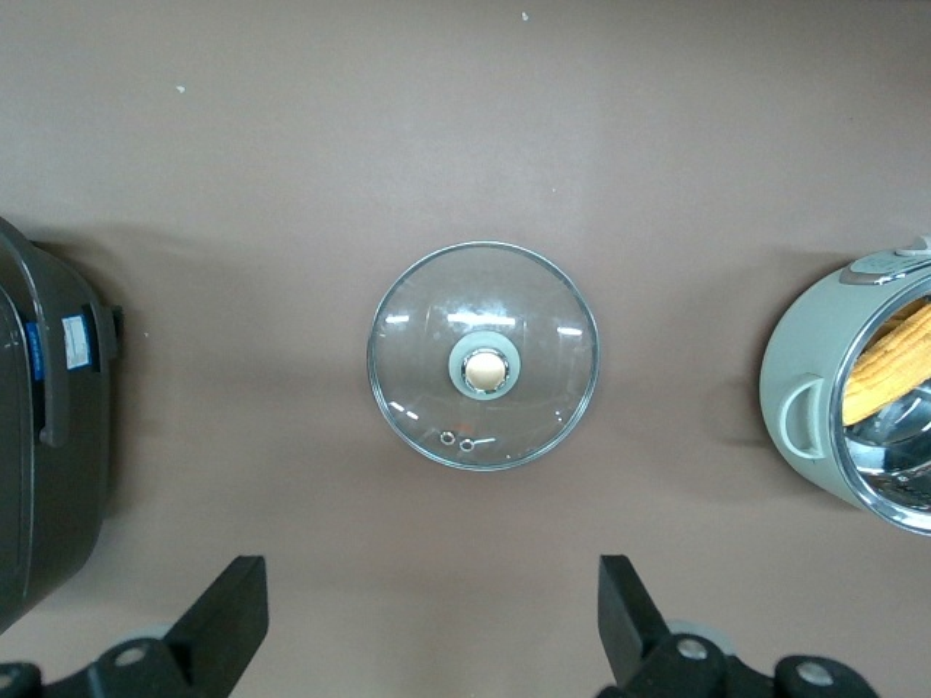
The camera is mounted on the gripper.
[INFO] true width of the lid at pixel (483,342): 23.8cm
